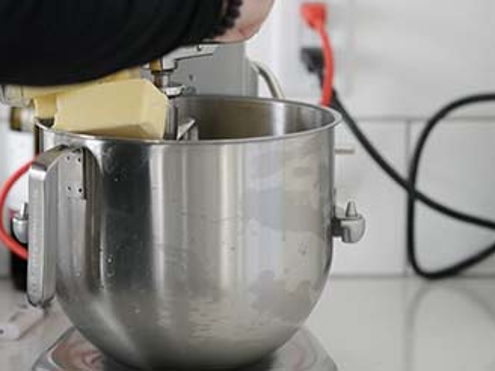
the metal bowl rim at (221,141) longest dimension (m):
0.23
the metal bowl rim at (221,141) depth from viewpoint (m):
1.73
